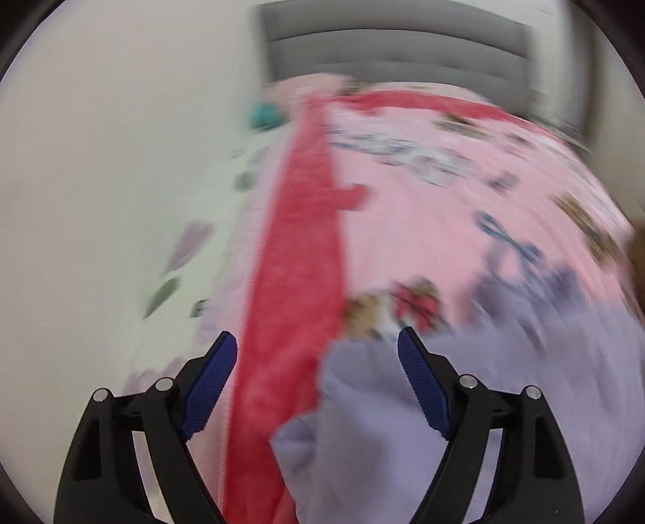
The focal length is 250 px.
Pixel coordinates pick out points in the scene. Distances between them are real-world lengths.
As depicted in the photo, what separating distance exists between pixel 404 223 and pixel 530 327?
0.785ft

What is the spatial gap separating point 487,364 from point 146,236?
1.899ft

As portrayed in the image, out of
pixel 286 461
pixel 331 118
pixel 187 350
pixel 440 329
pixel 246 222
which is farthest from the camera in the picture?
pixel 331 118

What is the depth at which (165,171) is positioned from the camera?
0.454 m

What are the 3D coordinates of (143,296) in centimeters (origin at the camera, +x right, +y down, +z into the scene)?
(-35.4, 5.0, 40.6)

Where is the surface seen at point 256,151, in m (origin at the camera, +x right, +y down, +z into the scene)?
(-0.207, -0.390, 0.725)

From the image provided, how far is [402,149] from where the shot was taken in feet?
1.712

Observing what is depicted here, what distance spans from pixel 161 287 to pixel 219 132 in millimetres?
534

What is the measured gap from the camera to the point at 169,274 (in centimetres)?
43.5

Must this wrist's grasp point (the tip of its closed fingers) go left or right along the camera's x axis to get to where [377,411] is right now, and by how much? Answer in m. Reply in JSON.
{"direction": "right", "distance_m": 0.043}

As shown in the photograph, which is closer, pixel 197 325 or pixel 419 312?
pixel 419 312

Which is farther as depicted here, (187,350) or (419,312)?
(187,350)

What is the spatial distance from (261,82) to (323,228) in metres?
1.048

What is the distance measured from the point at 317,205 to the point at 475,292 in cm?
28.2

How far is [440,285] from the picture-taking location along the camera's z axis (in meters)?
0.283

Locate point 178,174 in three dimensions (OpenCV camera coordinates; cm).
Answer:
(-34.5, -23.5, 50.2)

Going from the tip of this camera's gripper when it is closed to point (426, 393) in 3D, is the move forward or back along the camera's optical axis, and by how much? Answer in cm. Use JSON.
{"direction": "back", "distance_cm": 5.4}

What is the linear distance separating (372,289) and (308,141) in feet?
1.512

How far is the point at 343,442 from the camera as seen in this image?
0.511ft

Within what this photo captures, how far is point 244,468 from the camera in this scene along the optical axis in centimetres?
18.2

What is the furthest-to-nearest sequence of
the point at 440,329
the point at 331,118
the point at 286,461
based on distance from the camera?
the point at 331,118 → the point at 440,329 → the point at 286,461

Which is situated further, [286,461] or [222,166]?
[222,166]

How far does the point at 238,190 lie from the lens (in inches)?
22.60

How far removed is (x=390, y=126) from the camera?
62.4 centimetres

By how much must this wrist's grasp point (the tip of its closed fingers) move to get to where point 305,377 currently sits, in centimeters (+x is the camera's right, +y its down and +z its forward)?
(-1.5, 7.3, 10.7)

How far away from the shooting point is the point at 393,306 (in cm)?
27.2

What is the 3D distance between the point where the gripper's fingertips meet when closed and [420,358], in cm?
5.9
